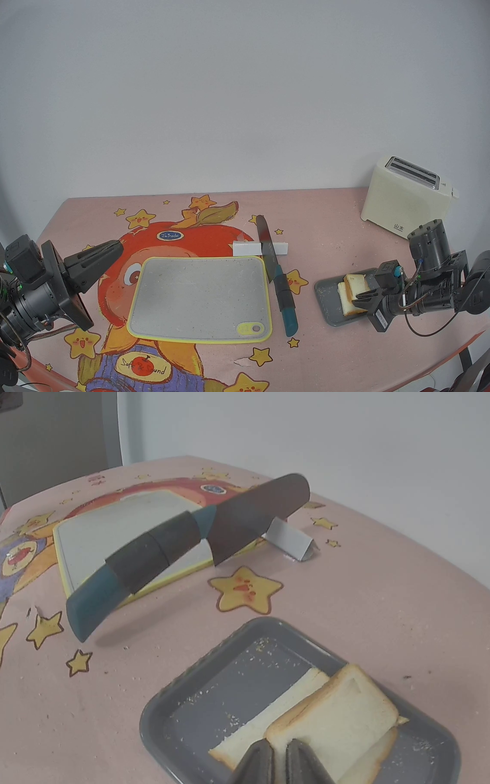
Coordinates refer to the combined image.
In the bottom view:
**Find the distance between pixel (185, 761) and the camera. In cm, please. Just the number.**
8

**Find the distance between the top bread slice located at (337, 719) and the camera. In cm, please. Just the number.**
8

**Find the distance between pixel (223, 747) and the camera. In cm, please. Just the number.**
9

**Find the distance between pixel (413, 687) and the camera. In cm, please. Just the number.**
12

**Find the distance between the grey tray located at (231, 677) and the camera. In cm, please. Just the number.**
12

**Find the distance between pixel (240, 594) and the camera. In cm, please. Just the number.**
19

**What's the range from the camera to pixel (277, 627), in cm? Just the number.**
14

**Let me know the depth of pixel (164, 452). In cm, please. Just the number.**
87

